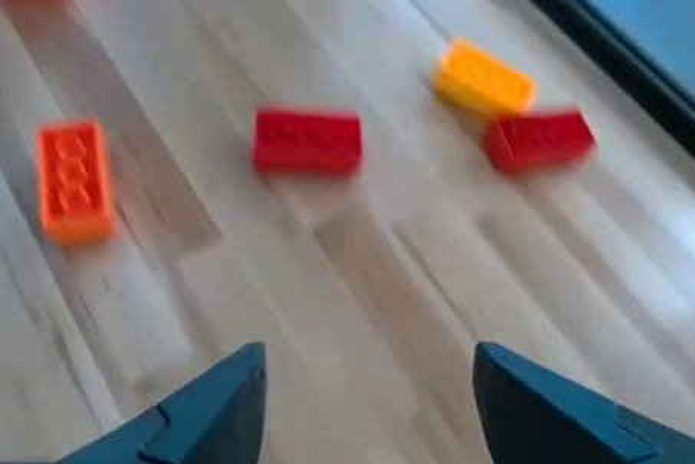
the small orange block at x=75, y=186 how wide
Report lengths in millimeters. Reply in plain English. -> Measured across, the small orange block at x=75, y=186 comes to 33mm.
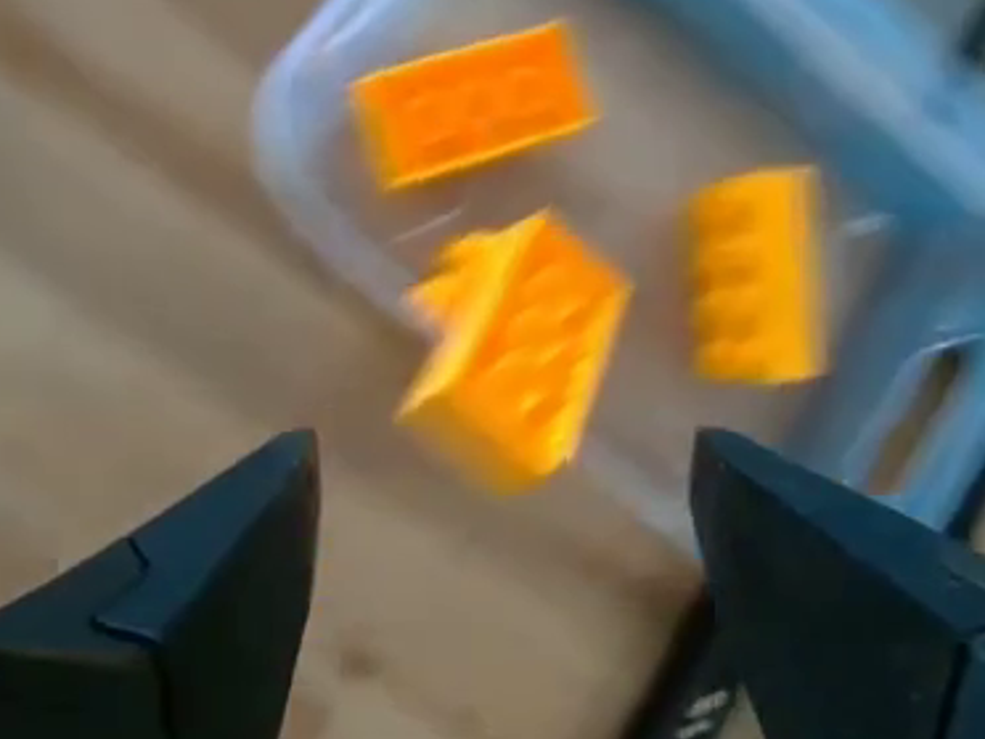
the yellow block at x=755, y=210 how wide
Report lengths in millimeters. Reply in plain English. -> Measured across, the yellow block at x=755, y=210 comes to 39mm.
